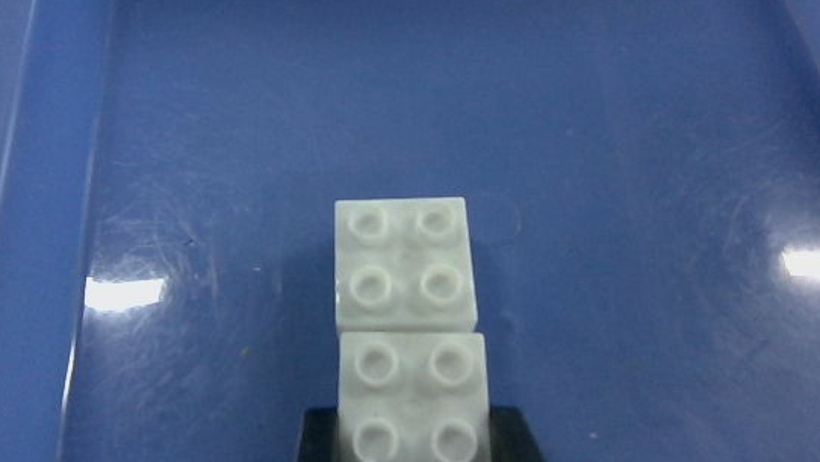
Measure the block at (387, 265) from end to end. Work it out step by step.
True size ≈ 3.1 cm
Opposite edges: (336, 265), (471, 265)
Size in pixels = 471 - 336 = 135 px
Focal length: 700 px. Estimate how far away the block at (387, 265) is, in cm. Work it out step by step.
Distance = focal length * true size / size in pixels = 700 * 3.1 / 135 = 16.1 cm
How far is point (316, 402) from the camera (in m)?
0.17
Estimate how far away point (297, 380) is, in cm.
17.0
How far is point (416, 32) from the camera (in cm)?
22.2
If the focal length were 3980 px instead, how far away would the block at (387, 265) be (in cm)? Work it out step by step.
Distance = focal length * true size / size in pixels = 3980 * 3.1 / 135 = 91.4 cm
